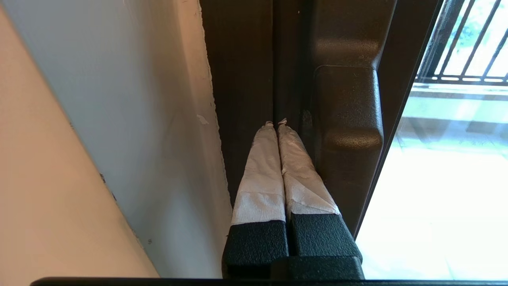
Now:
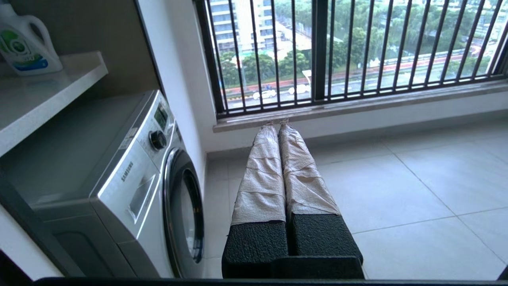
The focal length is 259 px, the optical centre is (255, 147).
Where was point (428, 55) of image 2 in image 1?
out of view
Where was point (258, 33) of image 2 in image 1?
out of view
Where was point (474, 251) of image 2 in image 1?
out of view
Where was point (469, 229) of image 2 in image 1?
out of view
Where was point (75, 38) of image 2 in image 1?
out of view
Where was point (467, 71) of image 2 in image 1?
out of view
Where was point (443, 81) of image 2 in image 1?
out of view
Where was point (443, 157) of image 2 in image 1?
out of view
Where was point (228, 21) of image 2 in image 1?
out of view
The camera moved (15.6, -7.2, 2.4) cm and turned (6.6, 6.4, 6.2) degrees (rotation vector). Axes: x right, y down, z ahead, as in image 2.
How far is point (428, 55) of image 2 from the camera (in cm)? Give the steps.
In image 1: out of view, so can't triangulate
Depth by eye ≈ 195.3 cm
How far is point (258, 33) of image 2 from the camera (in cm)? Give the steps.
In image 1: out of view, so can't triangulate
Depth by eye ≈ 170.6 cm
